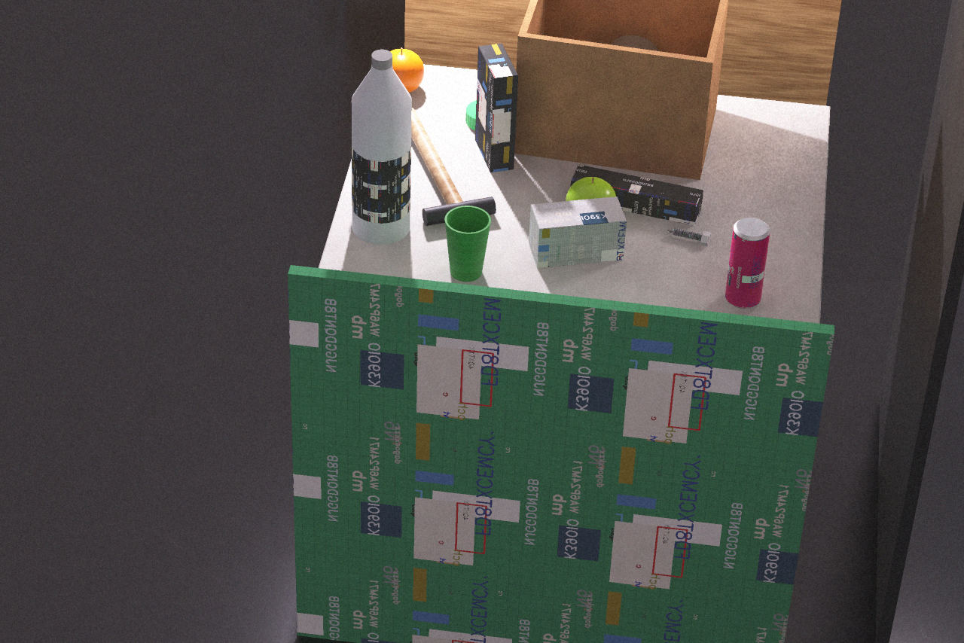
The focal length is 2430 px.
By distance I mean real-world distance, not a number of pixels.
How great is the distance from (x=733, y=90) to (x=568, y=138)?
2.118ft

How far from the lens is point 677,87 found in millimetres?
3701

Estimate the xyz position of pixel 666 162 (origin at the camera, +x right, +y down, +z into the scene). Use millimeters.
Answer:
(288, -249, 3792)

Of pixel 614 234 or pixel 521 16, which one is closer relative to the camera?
pixel 614 234

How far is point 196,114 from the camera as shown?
4.972 metres

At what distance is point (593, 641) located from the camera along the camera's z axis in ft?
12.441

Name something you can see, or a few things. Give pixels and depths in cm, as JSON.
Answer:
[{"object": "hammer", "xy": [441, 178], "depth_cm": 374.2}]

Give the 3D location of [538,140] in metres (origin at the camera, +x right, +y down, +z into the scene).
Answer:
(0.088, -0.285, 3.815)

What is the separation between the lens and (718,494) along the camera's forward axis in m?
3.557

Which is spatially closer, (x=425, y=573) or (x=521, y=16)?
(x=425, y=573)

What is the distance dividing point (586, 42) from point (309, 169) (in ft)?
4.127

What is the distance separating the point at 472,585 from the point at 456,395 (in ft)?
1.276

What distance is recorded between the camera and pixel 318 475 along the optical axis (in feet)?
11.958

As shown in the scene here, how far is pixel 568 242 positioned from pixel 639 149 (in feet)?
0.885

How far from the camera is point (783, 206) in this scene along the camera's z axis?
3.755 m

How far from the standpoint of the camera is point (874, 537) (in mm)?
4088

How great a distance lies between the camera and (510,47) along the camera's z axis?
4356 mm

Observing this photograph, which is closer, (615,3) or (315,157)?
(615,3)
